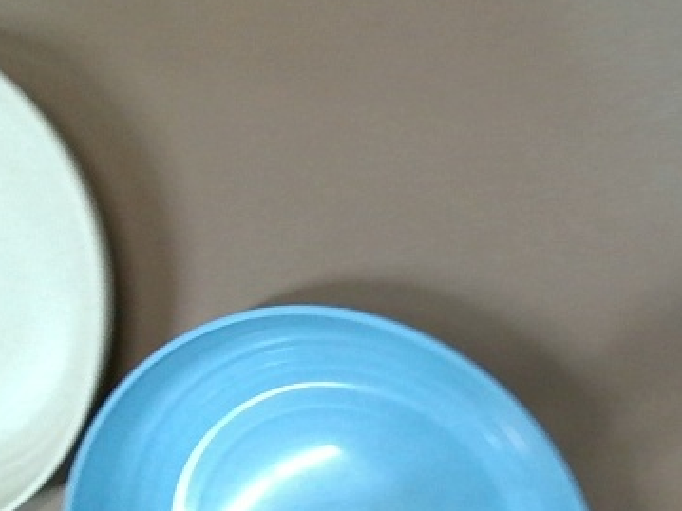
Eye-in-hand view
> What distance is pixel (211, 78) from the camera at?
284 millimetres.
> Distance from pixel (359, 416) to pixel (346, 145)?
96 millimetres.
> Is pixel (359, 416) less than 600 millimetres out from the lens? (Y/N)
Y.
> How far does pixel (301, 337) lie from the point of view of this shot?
256 millimetres.
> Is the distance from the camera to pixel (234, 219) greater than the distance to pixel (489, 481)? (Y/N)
Y.
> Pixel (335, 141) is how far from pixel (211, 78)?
53 millimetres.
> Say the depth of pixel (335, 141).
267 millimetres.
